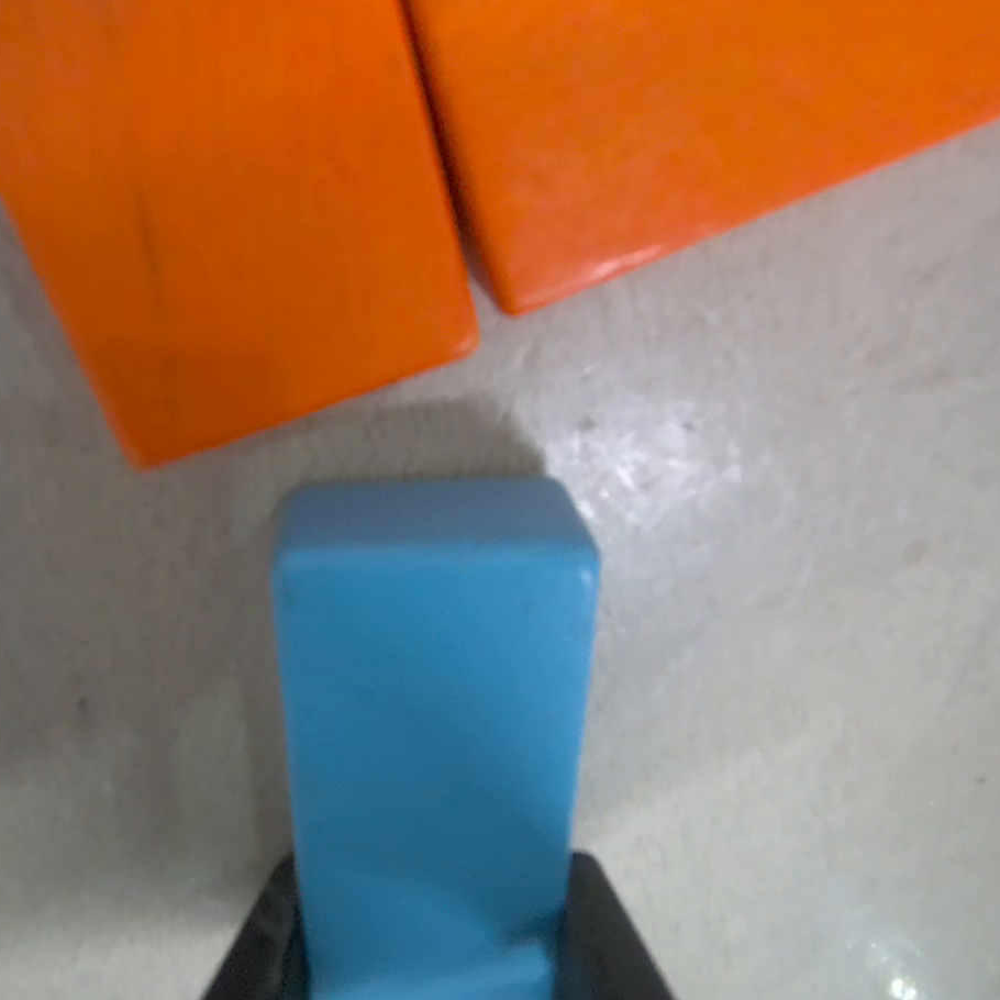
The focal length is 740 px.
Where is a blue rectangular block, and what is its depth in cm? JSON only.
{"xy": [435, 585], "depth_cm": 6.6}
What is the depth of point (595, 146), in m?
0.057
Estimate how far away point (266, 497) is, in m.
0.076
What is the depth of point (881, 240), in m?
0.074
